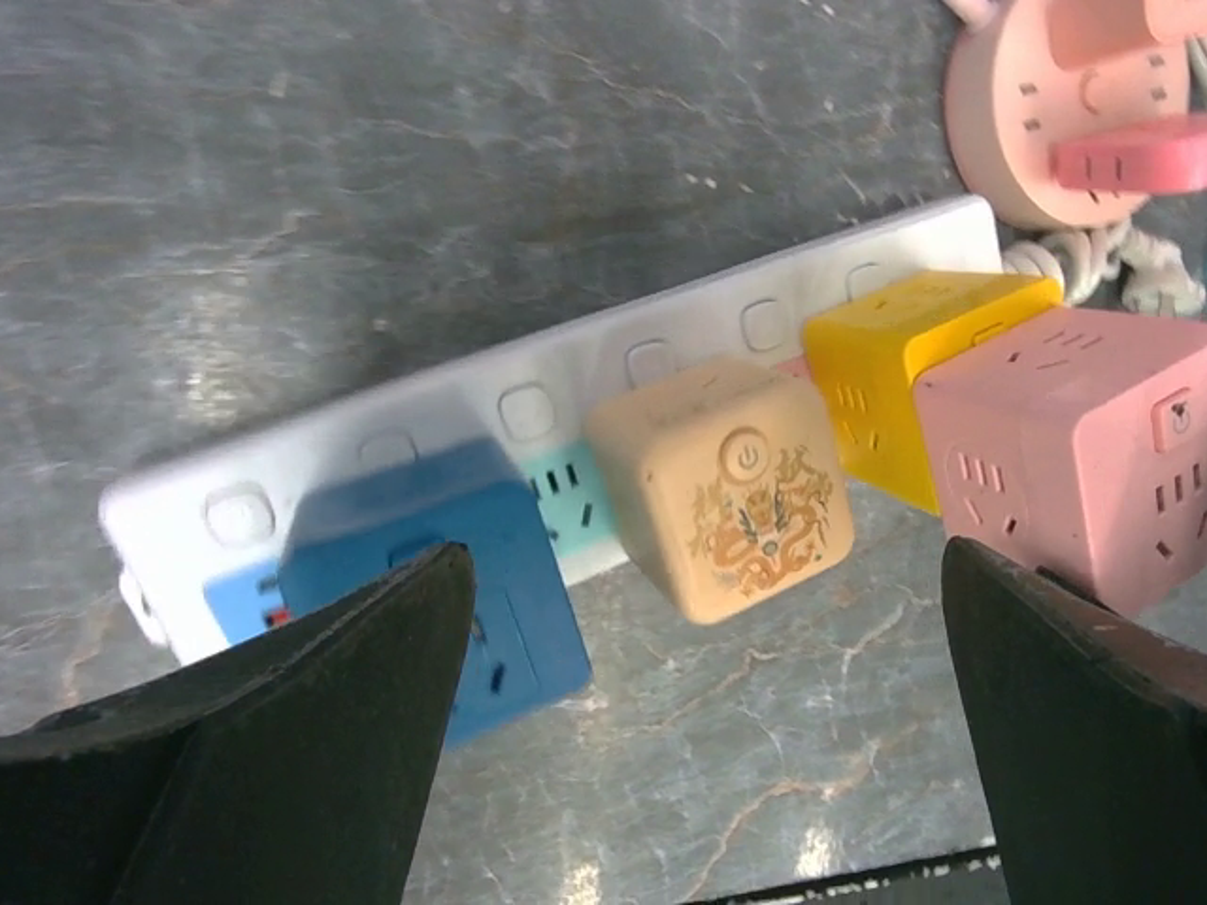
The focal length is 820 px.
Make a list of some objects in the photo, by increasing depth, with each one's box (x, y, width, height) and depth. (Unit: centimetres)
1. blue block: [277, 439, 313, 306]; 19.8 cm
2. white plastic tray: [100, 198, 900, 466]; 21.6 cm
3. blue block: [204, 562, 85, 85]; 21.9 cm
4. yellow block: [803, 272, 259, 243]; 23.9 cm
5. white rope: [1001, 221, 206, 96]; 35.4 cm

